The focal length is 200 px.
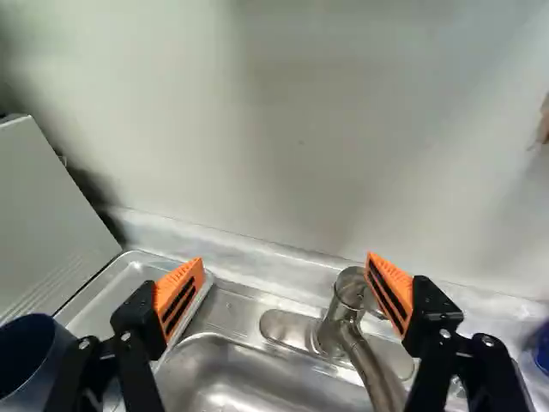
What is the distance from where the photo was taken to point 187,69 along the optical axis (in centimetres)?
25.1

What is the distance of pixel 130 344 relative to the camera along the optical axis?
0.323 ft

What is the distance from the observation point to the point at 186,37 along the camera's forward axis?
229 mm

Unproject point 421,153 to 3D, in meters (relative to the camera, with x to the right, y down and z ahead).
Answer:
(0.163, -0.072, 0.237)

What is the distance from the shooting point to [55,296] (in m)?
0.353

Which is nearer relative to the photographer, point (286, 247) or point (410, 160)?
point (410, 160)

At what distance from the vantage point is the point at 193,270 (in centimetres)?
16.4

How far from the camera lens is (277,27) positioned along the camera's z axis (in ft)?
0.663

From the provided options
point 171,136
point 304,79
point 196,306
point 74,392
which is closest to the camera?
point 74,392

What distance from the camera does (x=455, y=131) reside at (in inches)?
8.43

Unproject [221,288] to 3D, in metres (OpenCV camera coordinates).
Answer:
(-0.127, 0.156, 0.432)

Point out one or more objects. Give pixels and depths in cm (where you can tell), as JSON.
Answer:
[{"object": "dark cup", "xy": [30, 355]}, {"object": "faucet", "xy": [352, 318], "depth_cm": 25.7}, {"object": "shallow metal tray", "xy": [129, 276], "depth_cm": 45.7}]

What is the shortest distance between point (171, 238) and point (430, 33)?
50.9 centimetres

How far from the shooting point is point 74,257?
36.8 centimetres

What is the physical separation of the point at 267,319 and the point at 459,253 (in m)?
0.333

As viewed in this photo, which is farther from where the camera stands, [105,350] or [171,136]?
[171,136]

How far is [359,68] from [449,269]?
33.1 centimetres

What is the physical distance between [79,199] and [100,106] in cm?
16.5
